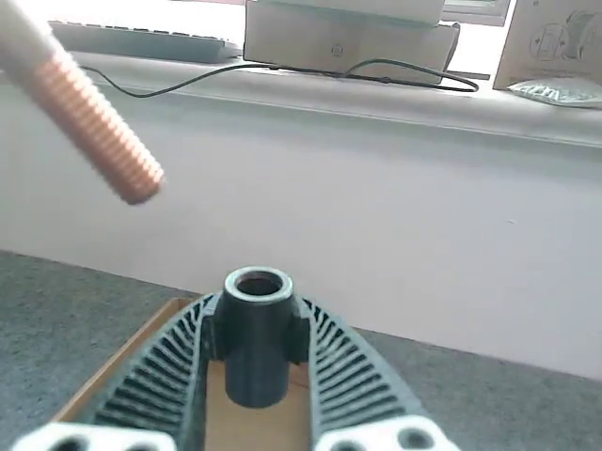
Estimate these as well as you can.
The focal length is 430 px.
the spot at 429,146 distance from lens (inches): 15
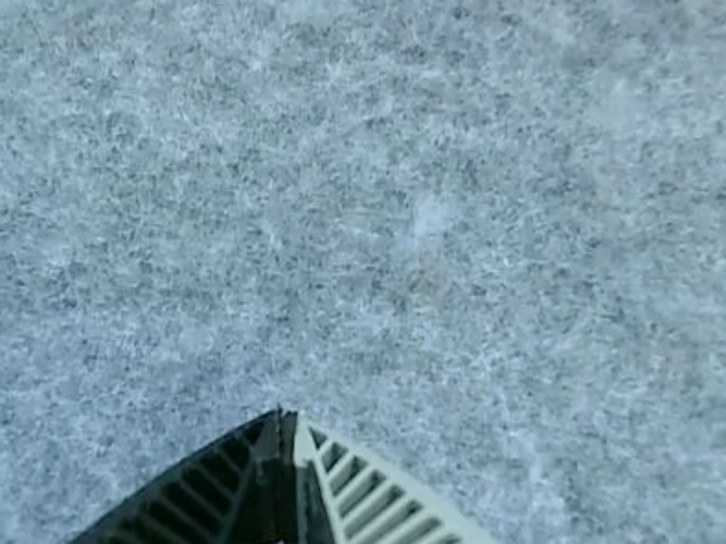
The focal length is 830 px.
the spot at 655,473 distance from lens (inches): 5
